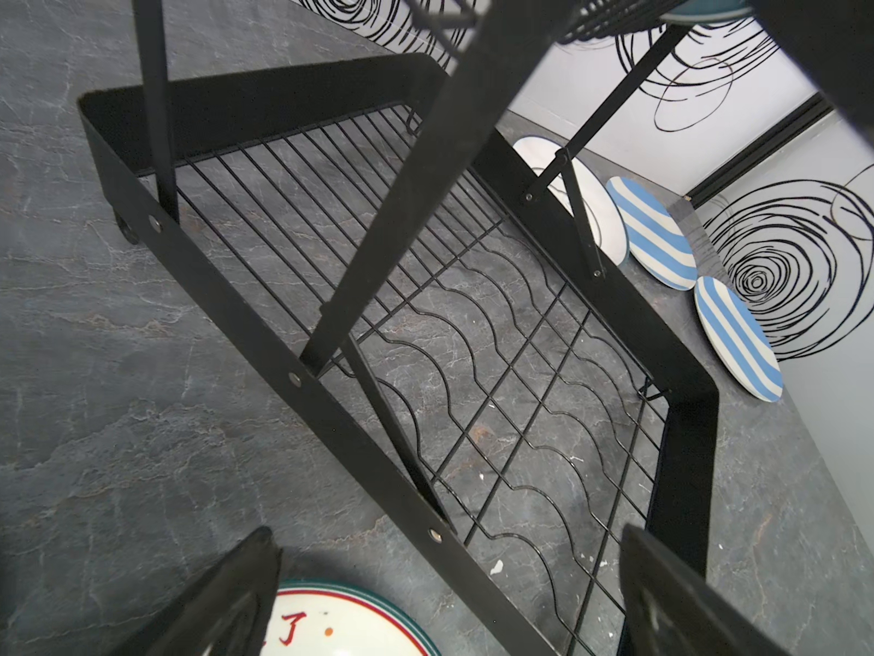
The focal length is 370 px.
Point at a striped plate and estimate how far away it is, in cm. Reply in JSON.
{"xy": [659, 247], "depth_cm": 57.7}
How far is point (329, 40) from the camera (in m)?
0.393
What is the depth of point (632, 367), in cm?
39.6
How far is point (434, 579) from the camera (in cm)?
22.1
